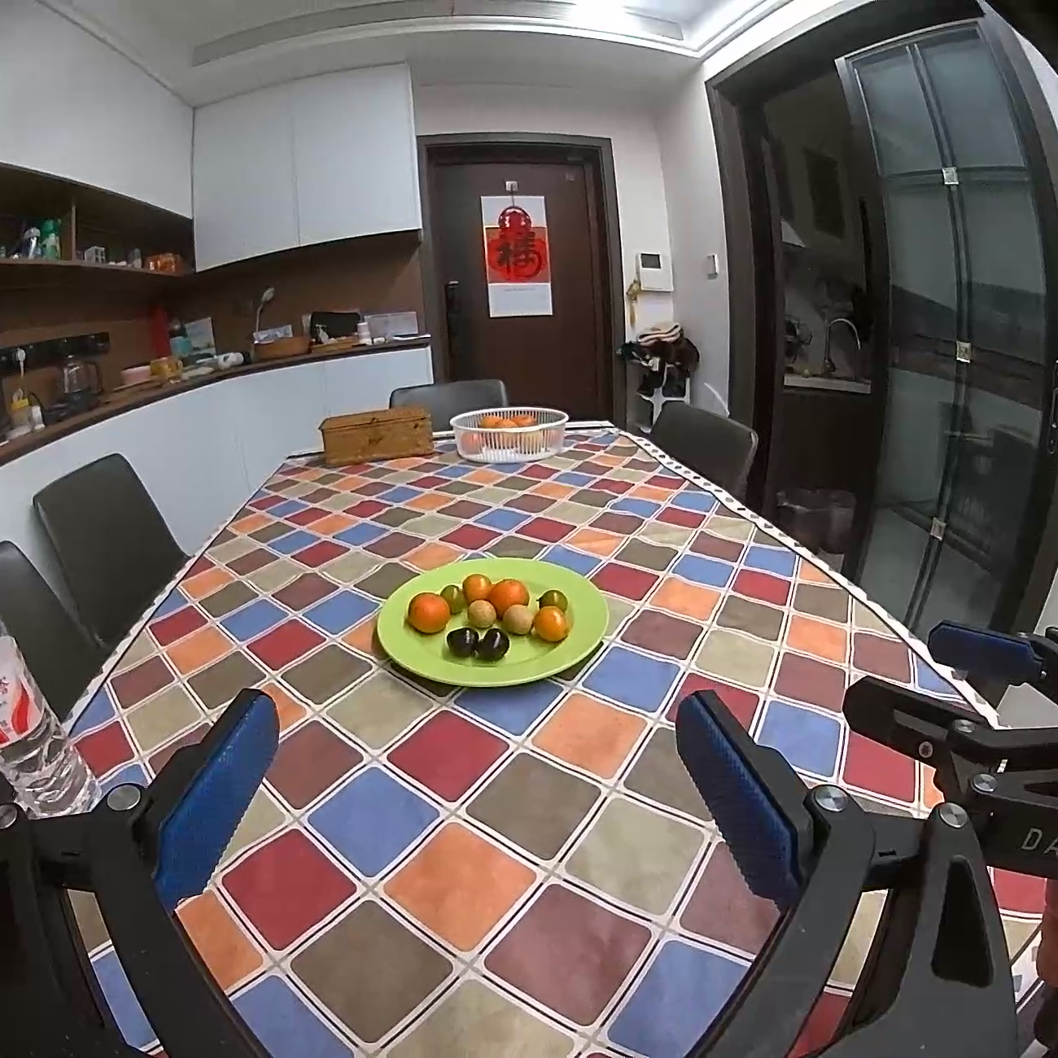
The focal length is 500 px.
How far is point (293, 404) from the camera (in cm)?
200.7
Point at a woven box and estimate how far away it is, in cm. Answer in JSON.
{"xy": [377, 437], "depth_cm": 109.6}
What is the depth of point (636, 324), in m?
2.271
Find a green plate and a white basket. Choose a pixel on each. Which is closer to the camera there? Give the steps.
Green plate: at (568, 651), depth ≈ 41.7 cm
White basket: at (509, 431), depth ≈ 96.1 cm
Comparison: 41.7 < 96.1
Closer: green plate
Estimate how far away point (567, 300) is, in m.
2.372
